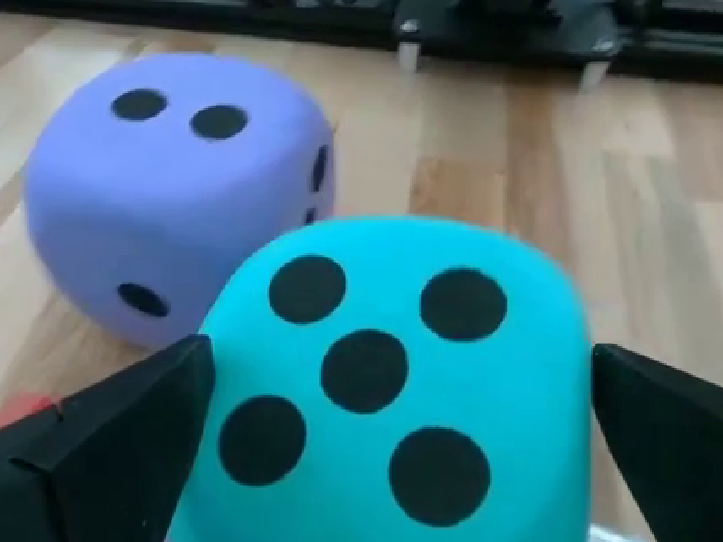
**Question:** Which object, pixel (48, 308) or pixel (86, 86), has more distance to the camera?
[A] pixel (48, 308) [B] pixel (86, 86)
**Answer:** [A] pixel (48, 308)

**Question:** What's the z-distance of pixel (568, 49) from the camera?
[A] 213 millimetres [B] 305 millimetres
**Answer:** [B] 305 millimetres

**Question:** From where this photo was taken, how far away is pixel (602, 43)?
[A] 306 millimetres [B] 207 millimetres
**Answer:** [A] 306 millimetres

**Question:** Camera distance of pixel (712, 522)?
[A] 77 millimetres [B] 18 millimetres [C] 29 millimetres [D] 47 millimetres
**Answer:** [A] 77 millimetres

